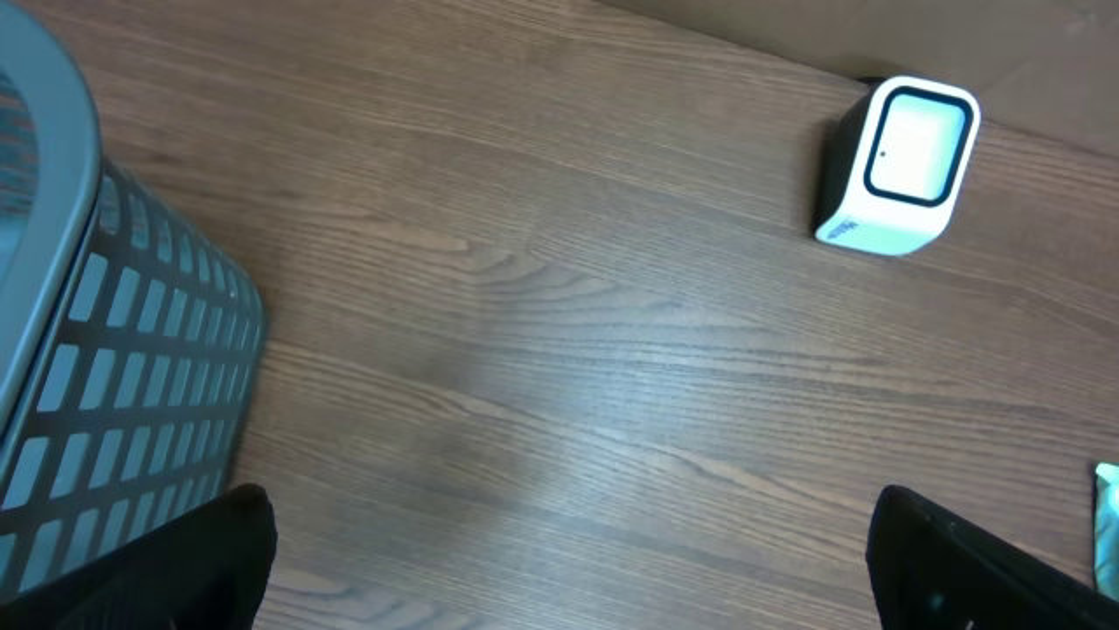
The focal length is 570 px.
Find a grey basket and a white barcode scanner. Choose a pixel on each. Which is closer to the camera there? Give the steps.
Grey basket: pixel (133, 324), depth ≈ 25.3 cm
White barcode scanner: pixel (903, 139), depth ≈ 43.9 cm
Depths: 25.3 < 43.9
Answer: grey basket
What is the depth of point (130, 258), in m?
0.242
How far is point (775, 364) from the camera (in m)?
0.483
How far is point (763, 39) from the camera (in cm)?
51.5
